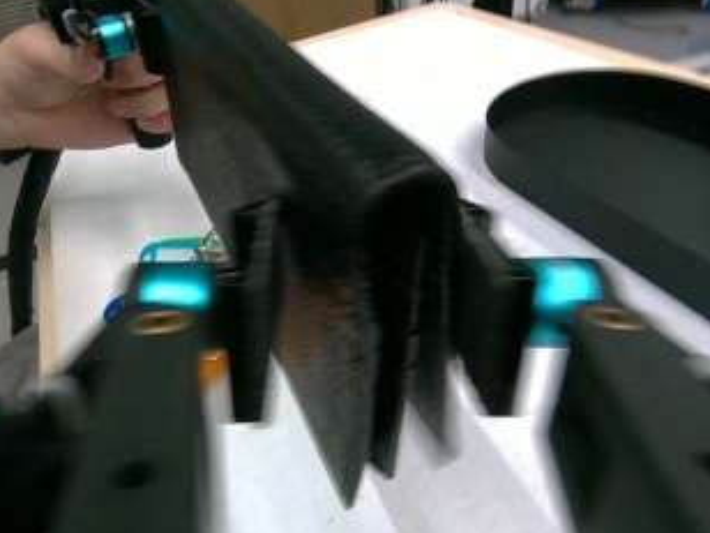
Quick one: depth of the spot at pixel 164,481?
Around 4.8cm
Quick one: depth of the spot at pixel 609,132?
Around 38.6cm
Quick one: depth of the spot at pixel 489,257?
Around 8.6cm
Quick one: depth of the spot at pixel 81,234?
Around 34.7cm
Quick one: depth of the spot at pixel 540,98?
Around 40.4cm
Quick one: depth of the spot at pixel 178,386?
Around 5.9cm
